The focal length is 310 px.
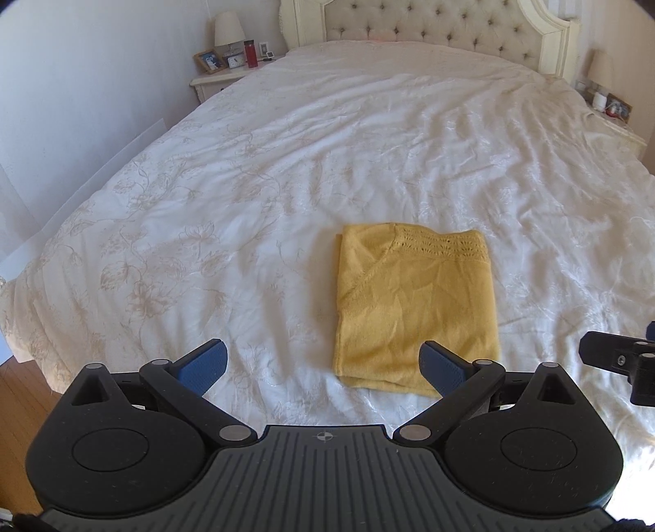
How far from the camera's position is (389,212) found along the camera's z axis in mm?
488

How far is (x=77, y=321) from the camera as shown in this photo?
36.0cm

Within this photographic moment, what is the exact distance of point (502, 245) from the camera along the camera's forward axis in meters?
0.43

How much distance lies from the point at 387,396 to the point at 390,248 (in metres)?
0.20

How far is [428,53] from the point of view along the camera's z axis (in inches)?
44.39

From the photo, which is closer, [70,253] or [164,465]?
[164,465]

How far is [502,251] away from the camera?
419 millimetres

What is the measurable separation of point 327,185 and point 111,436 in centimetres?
52.8

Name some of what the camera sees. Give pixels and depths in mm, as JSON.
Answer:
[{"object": "red bottle", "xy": [251, 53], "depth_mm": 1399}, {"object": "tufted headboard", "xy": [430, 24], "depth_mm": 1214}, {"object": "bed", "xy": [286, 172], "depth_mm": 569}]

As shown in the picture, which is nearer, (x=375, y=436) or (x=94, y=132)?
(x=375, y=436)

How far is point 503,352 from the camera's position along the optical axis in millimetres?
320

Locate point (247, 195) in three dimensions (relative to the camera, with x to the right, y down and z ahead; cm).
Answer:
(-14.1, -14.3, 53.1)

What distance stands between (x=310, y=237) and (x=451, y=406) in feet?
1.34

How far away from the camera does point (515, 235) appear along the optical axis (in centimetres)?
43.6

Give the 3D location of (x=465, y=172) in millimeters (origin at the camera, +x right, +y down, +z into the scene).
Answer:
(286, -206, 546)

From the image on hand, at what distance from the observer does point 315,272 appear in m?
0.42

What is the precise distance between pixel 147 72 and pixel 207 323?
1650 millimetres
